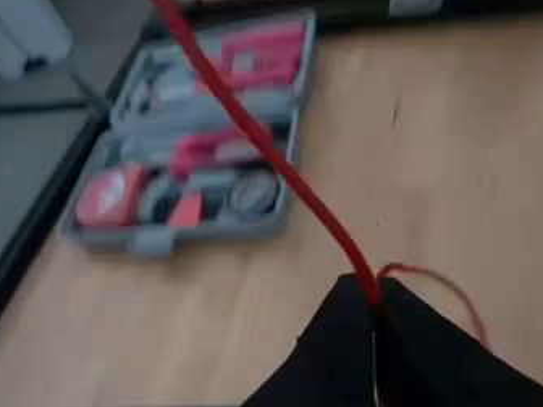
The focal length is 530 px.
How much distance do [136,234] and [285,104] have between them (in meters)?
0.166

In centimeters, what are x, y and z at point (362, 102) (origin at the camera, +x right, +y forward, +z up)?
(8.2, 45.9, 8.9)

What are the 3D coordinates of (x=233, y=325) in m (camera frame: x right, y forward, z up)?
(-0.026, 0.371, -0.086)

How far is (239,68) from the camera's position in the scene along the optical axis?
52.0 cm

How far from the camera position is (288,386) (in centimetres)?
6.3

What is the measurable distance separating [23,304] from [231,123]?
232 mm

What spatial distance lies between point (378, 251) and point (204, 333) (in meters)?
0.136

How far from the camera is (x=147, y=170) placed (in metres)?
0.471

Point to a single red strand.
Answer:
[369, 280]

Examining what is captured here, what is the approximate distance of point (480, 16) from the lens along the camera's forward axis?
0.464 metres

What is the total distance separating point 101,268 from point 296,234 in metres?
0.172

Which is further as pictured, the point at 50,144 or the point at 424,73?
the point at 50,144

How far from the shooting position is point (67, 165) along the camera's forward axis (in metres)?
0.529

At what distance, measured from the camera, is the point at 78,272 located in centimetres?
45.9

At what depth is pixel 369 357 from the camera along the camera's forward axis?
0.069 m

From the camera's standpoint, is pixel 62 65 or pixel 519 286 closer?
pixel 519 286

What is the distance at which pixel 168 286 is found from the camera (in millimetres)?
413

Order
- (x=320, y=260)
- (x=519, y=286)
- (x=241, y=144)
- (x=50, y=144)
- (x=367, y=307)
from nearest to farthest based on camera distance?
1. (x=367, y=307)
2. (x=519, y=286)
3. (x=320, y=260)
4. (x=241, y=144)
5. (x=50, y=144)
